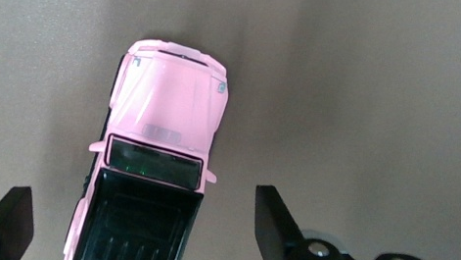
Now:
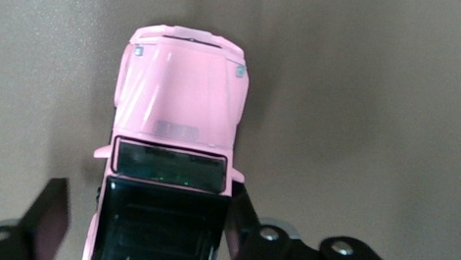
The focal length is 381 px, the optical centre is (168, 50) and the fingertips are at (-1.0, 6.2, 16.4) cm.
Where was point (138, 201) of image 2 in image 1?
[125, 191]
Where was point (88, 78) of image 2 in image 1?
[82, 78]
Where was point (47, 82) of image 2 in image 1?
[44, 79]
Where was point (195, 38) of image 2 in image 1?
[186, 55]
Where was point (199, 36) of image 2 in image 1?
[189, 54]
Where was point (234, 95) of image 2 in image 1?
[214, 108]
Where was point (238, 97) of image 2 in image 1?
[218, 109]
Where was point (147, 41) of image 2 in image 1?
[144, 54]
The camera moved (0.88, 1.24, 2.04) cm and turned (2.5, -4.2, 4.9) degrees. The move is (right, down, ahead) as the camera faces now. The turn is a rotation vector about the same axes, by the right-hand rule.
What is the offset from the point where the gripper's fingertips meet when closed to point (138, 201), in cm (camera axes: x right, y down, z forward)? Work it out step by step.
Same point in image 1: (125, 191)
Lens distortion: small
Corrected for the turn = (125, 191) rotated by (-2.5, 4.2, -4.9) degrees = (166, 212)
Disparity in x = 166 − 138 = 28 px
Pixels from centre = 166 − 168 = -2 px
Depth = (focal length × move right − pixels from centre × move ahead) / disparity = (381 × 0.88 − (-2) × 2.04) / 28 = (335.28 − (-4.08)) / 28 = 339.36 / 28 = 12.1 cm
Right of the camera = (x − centre x) × depth / focal length = (138 − 168) × 12.1 / 381 = -1.0 cm
Down from the camera = (y − centre y) × depth / focal length = (201 − 50) × 12.1 / 381 = 4.8 cm
Offset = (right, down, depth) − fingertips = (-1.0, 4.8, 12.1) − (-1.0, 6.2, 16.4) = (0.0, -1.4, -4.3) cm
Between the fingers? maybe
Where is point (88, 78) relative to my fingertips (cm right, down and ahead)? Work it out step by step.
Same point in image 1: (82, 78)
Lens distortion: small
Corrected for the turn = (82, 78) rotated by (-2.5, 4.2, -4.9) degrees = (114, 100)
Disparity in x = 114 − 88 = 26 px
Pixels from centre = 114 − 168 = -54 px
Depth = (focal length × move right − pixels from centre × move ahead) / disparity = (381 × 0.88 − (-54) × 2.04) / 26 = (335.28 − (-110.16)) / 26 = 445.44 / 26 = 17.1 cm
Right of the camera = (x − centre x) × depth / focal length = (88 − 168) × 17.1 / 381 = -3.6 cm
Down from the camera = (y − centre y) × depth / focal length = (78 − 50) × 17.1 / 381 = 1.3 cm
Offset = (right, down, depth) − fingertips = (-3.6, 1.3, 17.1) − (-1.0, 6.2, 16.4) = (-2.6, -4.9, 0.7) cm
Between the fingers? no
